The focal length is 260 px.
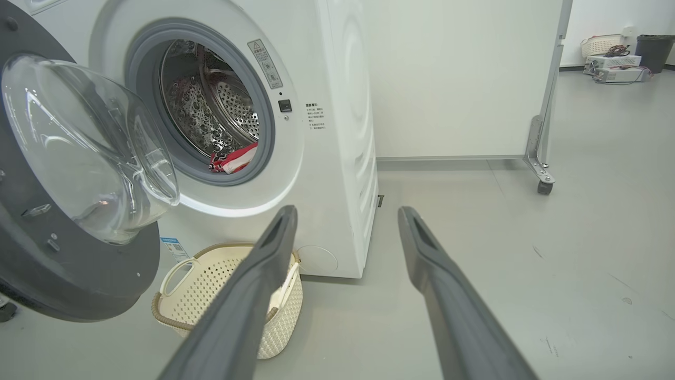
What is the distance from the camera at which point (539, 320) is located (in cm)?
39.2

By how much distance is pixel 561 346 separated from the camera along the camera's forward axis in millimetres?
351

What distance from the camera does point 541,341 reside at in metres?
0.37

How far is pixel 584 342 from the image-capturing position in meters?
0.34
